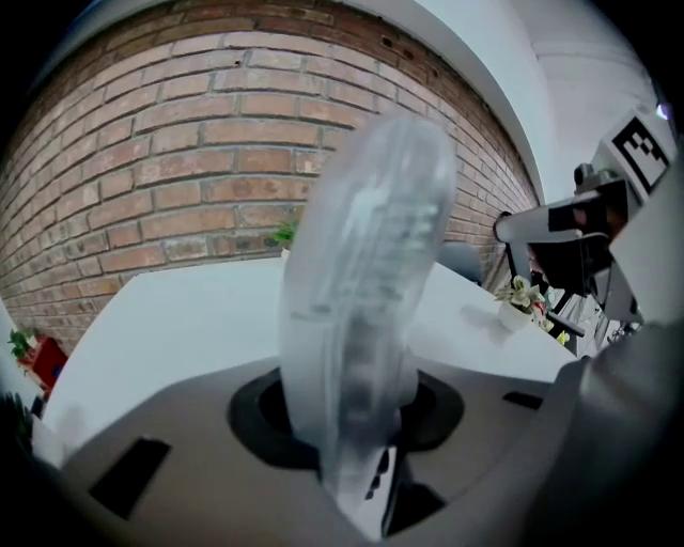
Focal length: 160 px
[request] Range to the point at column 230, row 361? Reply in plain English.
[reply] The point at column 230, row 361 appears at a camera distance of 136 millimetres.
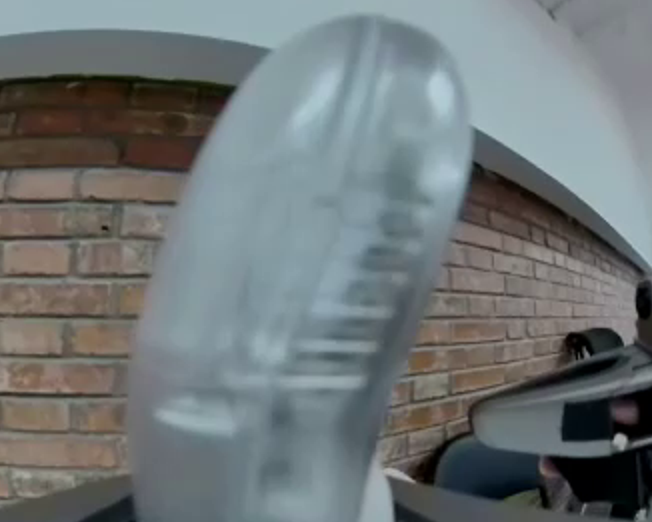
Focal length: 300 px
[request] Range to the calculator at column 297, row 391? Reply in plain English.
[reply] The calculator at column 297, row 391 appears at a camera distance of 52 millimetres.
